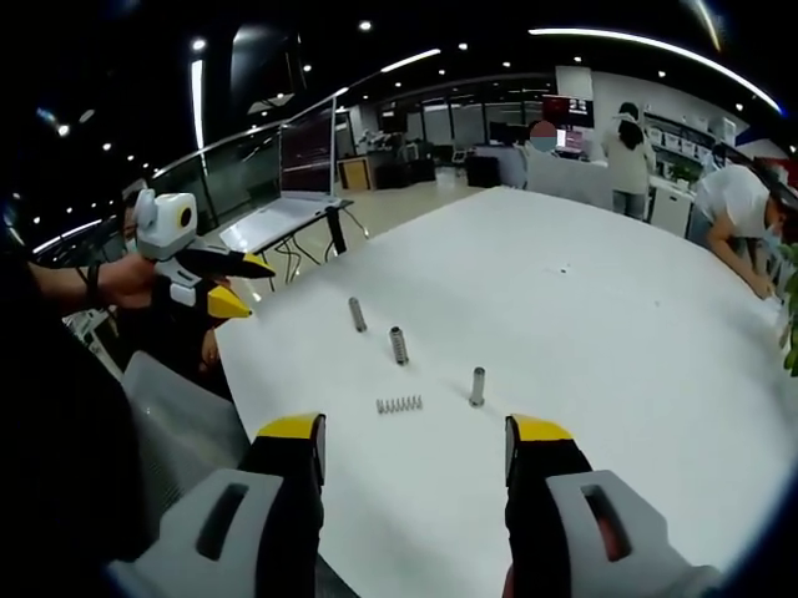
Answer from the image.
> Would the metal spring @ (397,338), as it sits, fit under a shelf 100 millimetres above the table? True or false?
true
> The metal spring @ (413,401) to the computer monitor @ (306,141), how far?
approx. 617 millimetres
